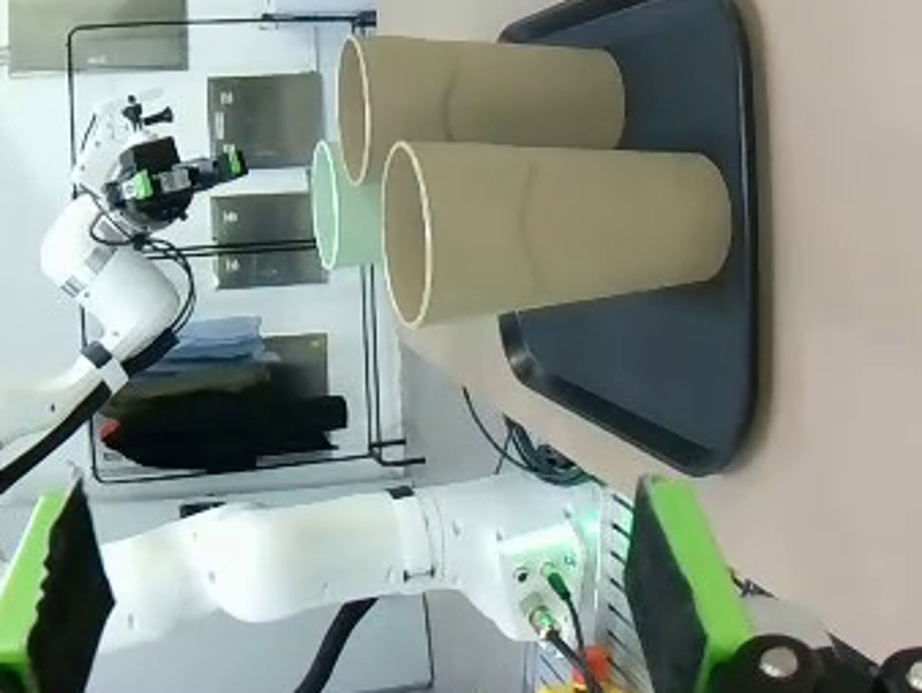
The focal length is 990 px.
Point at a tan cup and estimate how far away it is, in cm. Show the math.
Location: (497, 230)
Endpoints: (550, 152), (565, 301)
Size in pixels = √((565 - 550)² + (301 - 152)²) = 150 px
Actual size ≈ 6.8 cm
Depth = focal length · actual size / size in pixels = 990 · 6.8 / 150 = 44.9 cm
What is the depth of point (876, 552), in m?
0.36
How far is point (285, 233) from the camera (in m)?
4.33
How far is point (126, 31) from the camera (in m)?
4.21
